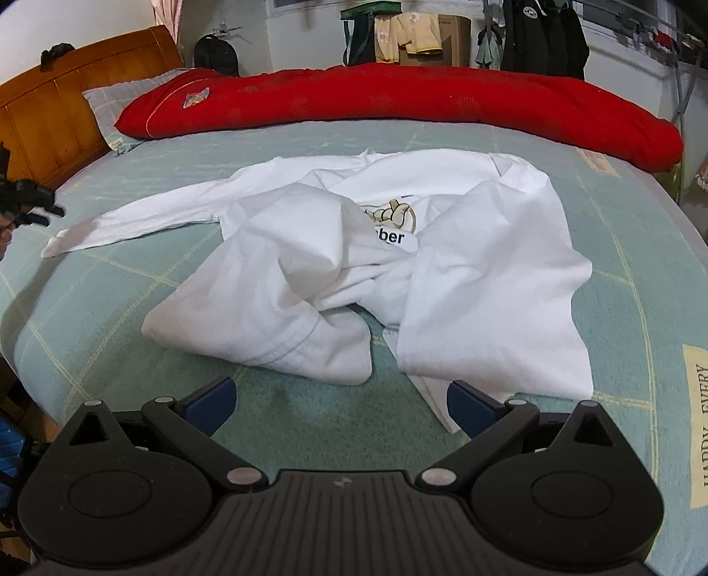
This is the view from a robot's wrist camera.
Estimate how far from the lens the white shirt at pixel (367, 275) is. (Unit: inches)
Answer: 8.4in.
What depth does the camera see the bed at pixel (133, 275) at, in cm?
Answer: 32.3cm.
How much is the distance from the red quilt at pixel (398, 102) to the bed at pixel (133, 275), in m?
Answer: 0.622m.
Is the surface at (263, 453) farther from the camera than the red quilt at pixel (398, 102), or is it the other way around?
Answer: The red quilt at pixel (398, 102).
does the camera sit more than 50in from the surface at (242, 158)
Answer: No.
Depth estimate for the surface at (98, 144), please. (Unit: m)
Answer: 0.959m.
